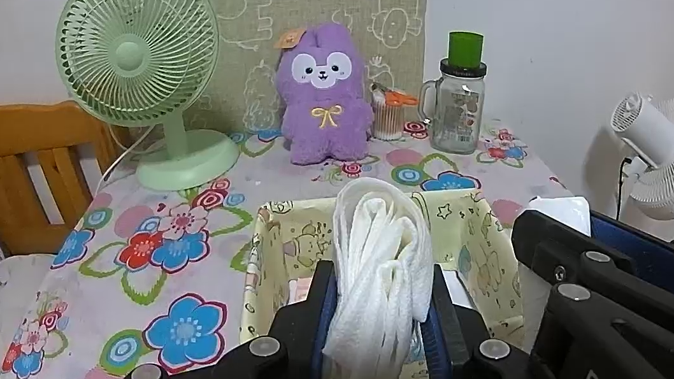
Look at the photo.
farther one between the green lid at (x=464, y=43) and the green desk fan at (x=139, y=29): the green lid
the purple plush toy at (x=319, y=81) grasp width: 12 centimetres
distance from camera to the purple plush toy at (x=319, y=81): 56 centimetres
